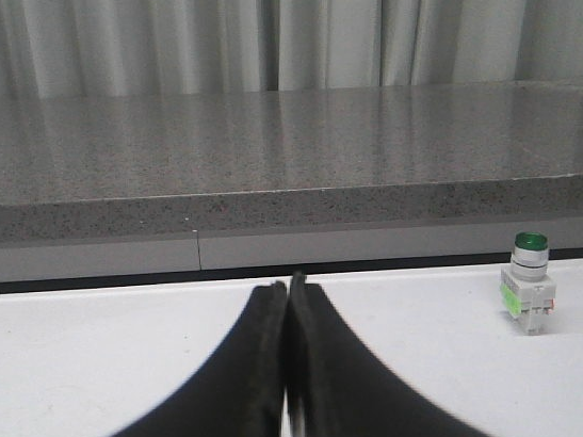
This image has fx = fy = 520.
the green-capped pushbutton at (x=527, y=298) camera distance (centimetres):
42
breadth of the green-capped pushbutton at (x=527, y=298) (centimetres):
4
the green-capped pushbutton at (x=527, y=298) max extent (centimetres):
8
